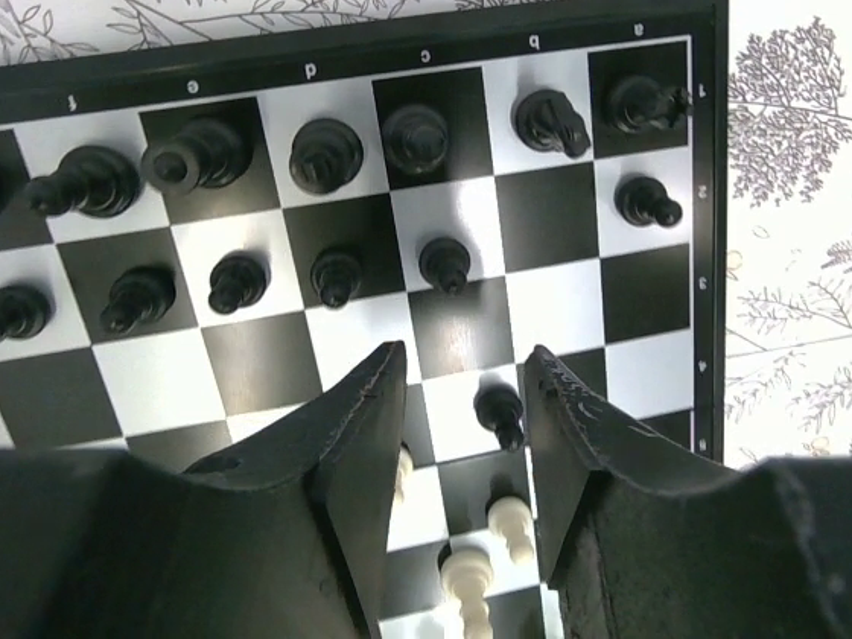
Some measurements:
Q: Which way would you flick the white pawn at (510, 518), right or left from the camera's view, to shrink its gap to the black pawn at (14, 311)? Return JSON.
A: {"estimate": "left"}
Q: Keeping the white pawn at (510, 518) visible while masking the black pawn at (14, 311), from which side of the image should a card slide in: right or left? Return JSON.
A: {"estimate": "left"}
